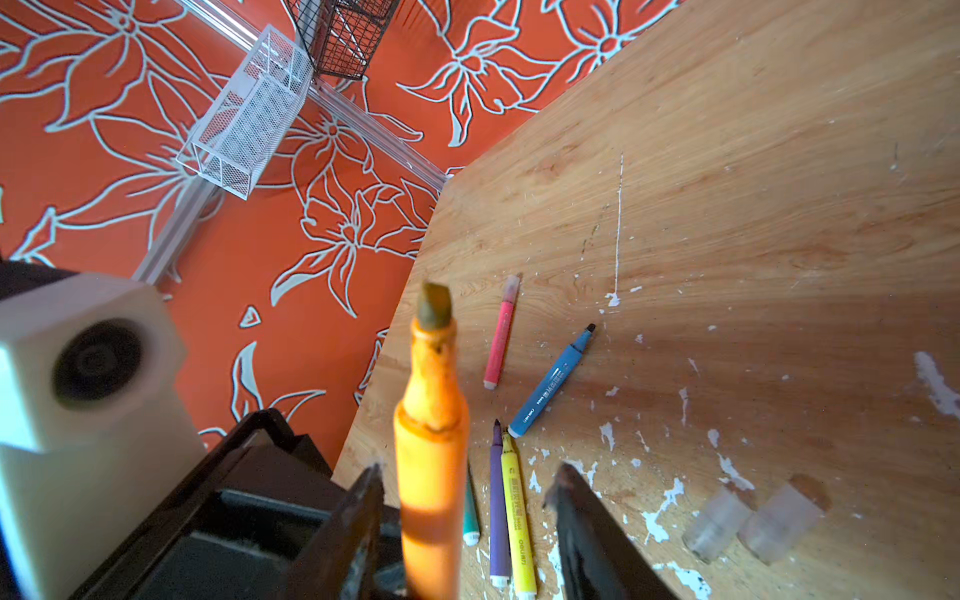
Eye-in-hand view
If this photo were flipped vertically, which side of the pink pen at (491, 378) would the pen cap at (708, 536) appear on, right or left?
Answer: right
If this photo were flipped top-to-bottom, on which side would the pen cap at (708, 536) appear, left or right?
Answer: right
A robot reported the pink pen at (491, 378) as the more distant object compared with the pen cap at (708, 536). Was that report accurate?
Answer: yes
If you rotated this photo by 180 degrees, would the blue pen at (571, 355) be the lower of the two, compared with the pen cap at (708, 536)?
Answer: yes
